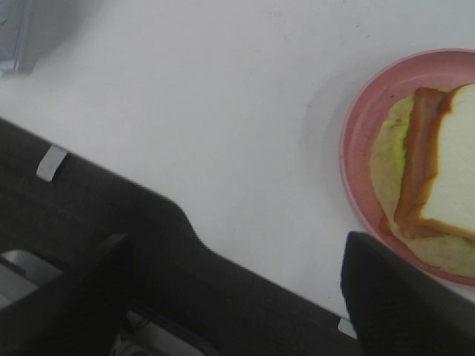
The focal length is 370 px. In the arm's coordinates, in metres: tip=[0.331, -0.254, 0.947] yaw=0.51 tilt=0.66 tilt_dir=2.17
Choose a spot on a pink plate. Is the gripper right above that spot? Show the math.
Pink plate: pixel (439, 68)
Going straight down, the gripper lands at: (248, 269)
Gap right in the picture ~ 0.181 m
Gap up in the picture ~ 0.183 m
Picture right, in the arm's axes = (cos(yaw), sin(yaw)) = (cos(0.51), sin(0.51)) = (0.873, 0.488)
Picture up, in the arm's axes = (-sin(yaw), cos(yaw)) = (-0.488, 0.873)
Move = gap right * picture right + gap up * picture up = 0.181 * (0.873, 0.488) + 0.183 * (-0.488, 0.873) = (0.069, 0.248) m
New position = tip + move = (0.331, -0.254) + (0.069, 0.248) = (0.400, -0.006) m
Length of the move = sqrt(0.069**2 + 0.248**2) = 0.257 m
Lined up (within 0.02 m)? 0.257 >= 0.02, so no
